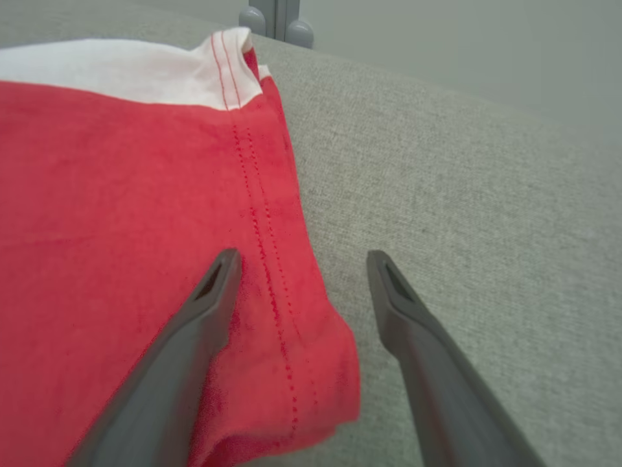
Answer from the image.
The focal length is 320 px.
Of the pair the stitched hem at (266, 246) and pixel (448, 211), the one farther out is pixel (448, 211).
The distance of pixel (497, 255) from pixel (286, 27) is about 0.462 m.
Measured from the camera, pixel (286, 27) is 0.458 m away.
